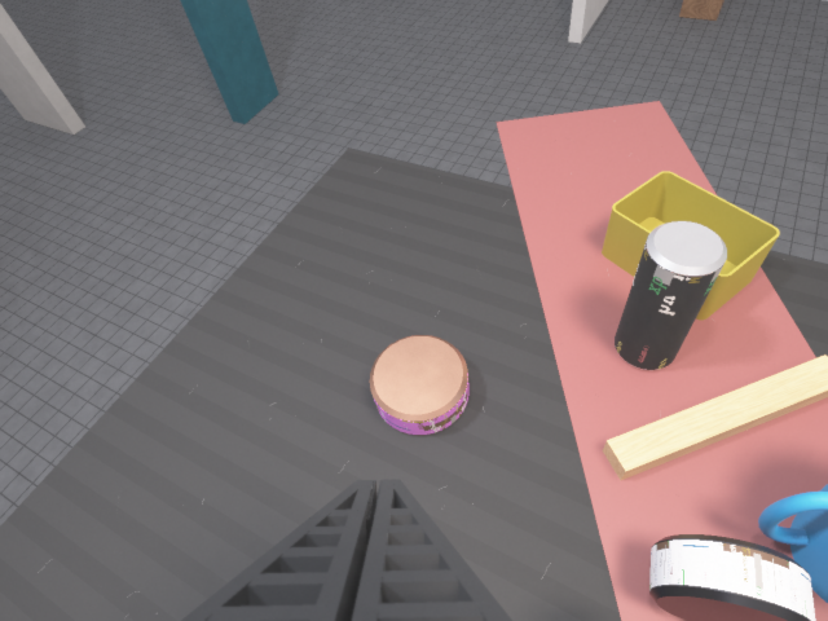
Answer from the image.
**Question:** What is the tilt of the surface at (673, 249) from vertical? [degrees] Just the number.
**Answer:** 90

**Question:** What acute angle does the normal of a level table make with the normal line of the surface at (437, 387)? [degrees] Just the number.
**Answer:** 0

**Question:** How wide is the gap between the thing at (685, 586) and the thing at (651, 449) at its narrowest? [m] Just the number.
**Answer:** 0.056

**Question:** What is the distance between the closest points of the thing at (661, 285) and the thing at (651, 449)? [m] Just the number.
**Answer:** 0.045

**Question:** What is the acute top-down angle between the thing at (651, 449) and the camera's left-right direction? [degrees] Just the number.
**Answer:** 19

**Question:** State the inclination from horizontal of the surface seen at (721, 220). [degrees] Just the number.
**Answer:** 90

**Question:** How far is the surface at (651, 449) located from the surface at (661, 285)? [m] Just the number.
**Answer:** 0.126

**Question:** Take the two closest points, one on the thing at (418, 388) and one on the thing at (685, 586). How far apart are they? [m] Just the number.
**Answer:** 0.168

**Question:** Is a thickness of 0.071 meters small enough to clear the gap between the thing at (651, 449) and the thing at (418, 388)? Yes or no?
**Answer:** yes

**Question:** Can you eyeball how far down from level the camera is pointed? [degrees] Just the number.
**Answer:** 52

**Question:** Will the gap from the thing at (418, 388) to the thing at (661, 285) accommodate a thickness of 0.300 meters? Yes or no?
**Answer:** no

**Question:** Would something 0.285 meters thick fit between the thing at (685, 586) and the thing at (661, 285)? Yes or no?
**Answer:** no

